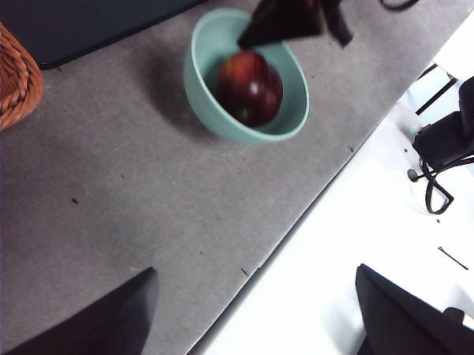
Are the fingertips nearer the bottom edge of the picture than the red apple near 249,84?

yes

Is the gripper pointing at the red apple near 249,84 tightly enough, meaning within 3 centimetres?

no

